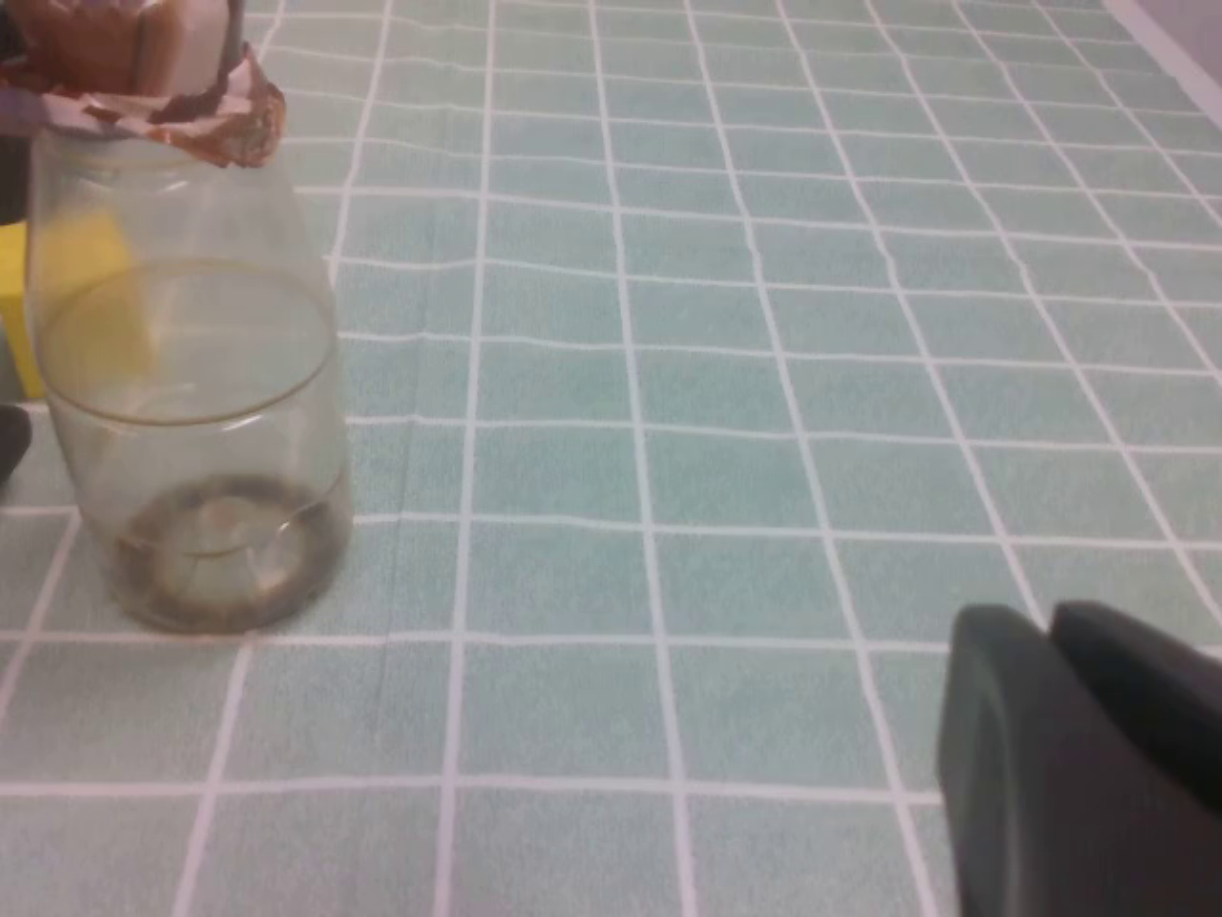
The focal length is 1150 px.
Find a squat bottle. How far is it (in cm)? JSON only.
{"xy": [191, 381], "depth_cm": 25.6}
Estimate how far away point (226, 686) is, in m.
0.285
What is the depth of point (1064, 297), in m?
0.493
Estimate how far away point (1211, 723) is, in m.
0.091
